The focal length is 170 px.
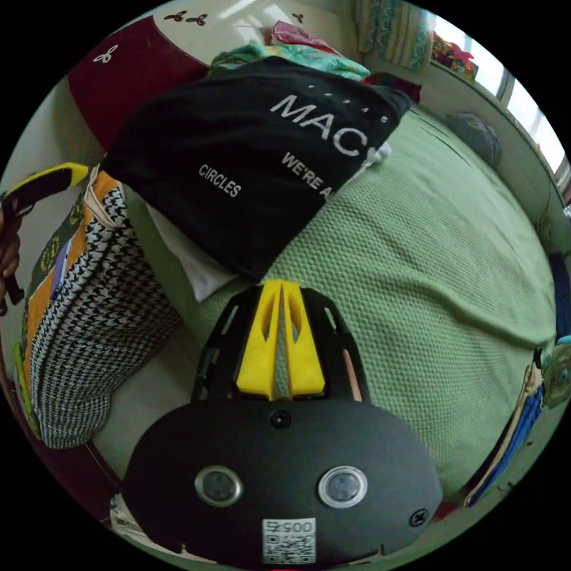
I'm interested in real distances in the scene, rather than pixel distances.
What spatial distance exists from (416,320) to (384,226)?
0.409 feet

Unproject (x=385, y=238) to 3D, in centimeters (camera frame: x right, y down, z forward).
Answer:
(12.6, -6.0, 19.2)

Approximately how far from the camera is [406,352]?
0.156 metres

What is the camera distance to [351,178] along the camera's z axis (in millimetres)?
204

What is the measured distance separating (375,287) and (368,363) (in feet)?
0.274

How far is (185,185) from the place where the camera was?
0.158m

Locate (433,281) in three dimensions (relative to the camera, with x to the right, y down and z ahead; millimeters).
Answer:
(188, -6, 170)

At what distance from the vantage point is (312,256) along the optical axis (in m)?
0.197

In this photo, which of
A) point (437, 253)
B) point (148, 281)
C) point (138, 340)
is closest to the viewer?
point (437, 253)

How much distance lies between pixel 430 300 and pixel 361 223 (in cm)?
13.1

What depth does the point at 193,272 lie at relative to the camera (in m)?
0.183

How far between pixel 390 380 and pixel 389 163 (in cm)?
33.9

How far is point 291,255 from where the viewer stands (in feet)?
0.656

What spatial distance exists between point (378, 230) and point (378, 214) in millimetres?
25

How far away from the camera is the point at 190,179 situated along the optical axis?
155 mm

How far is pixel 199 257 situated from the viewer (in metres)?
0.184

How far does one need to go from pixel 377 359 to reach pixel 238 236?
19.7 centimetres

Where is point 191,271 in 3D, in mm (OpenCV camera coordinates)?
(-110, -17, 184)

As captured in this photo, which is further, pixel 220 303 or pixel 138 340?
pixel 138 340

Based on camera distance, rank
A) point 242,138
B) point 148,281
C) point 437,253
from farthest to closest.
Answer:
point 148,281
point 437,253
point 242,138

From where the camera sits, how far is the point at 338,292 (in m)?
0.184

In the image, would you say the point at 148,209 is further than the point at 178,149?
Yes

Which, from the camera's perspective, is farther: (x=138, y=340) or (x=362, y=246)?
(x=138, y=340)
